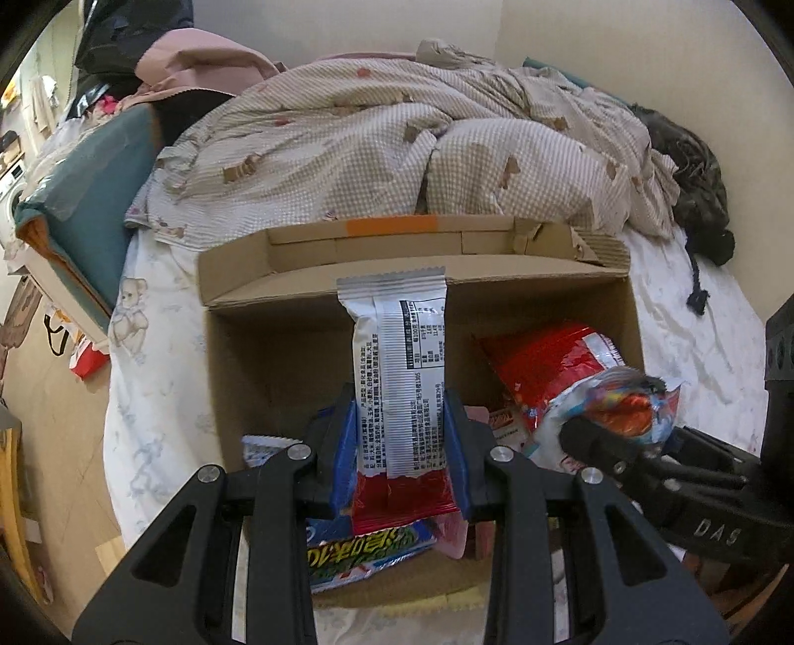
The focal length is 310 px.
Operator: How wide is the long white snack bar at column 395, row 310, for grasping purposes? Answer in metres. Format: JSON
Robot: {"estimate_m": 0.03}
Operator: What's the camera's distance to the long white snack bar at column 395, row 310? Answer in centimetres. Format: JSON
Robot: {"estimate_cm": 11}
